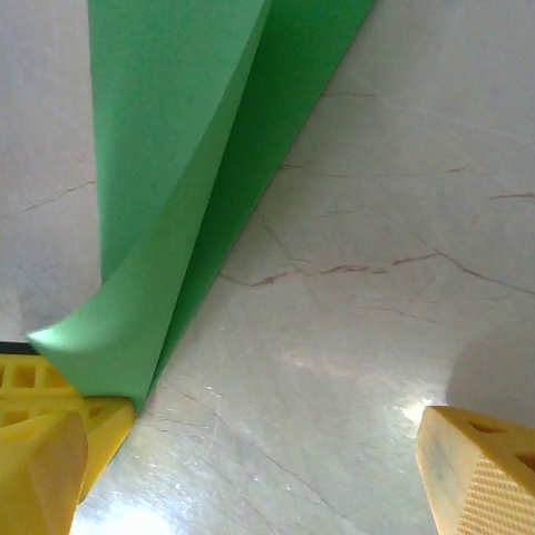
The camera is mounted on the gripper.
What advance is still needed to bring the fingertips level with the paper at pixel (173, 61), in metres? About 0.068 metres.
Operator check: the paper at pixel (173, 61) left or right of TCP? Left.
up or down in the cam view to aim at the paper at pixel (173, 61) Up.
